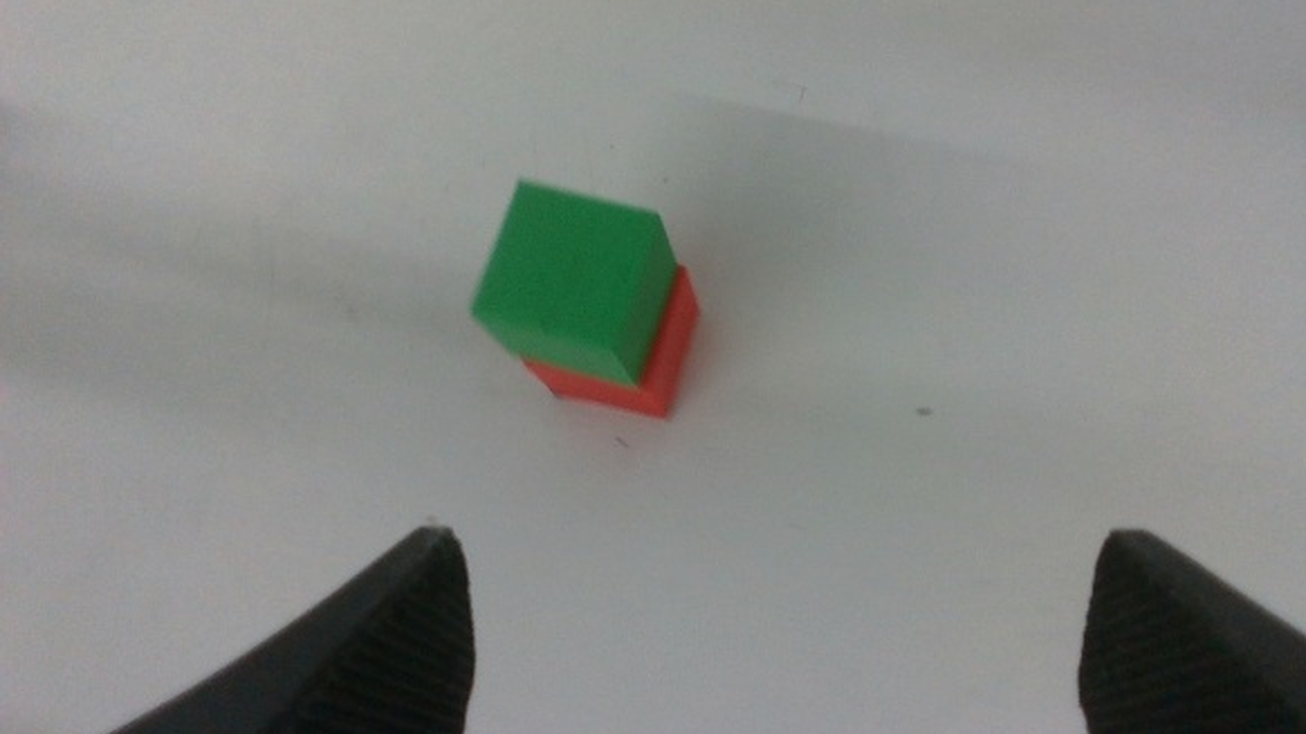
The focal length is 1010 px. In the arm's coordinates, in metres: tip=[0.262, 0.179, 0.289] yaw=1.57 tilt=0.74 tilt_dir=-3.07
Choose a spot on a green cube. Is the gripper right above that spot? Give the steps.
Green cube: pixel (575, 283)
Where the gripper would land: (787, 716)
Offset right in the image ≈ -0.063 m
Offset up in the image ≈ 0.126 m
Image right, in the arm's axes = (cos(yaw), sin(yaw)) = (cos(1.57), sin(1.57)) = (0.001, 1.000)
Image up, in the arm's axes = (-sin(yaw), cos(yaw)) = (-1.000, 0.001)
Move = offset right × image right + offset up × image up = -0.063 × (0.001, 1.000) + 0.126 × (-1.000, 0.001) = (-0.126, -0.063) m
New position = tip + move = (0.262, 0.179) + (-0.126, -0.063) = (0.136, 0.116) m
Distance to move = √((-0.126)² + (-0.063)²) = 0.141 m
Lined up (within 0.02 m)? 0.141 ≥ 0.02, so no
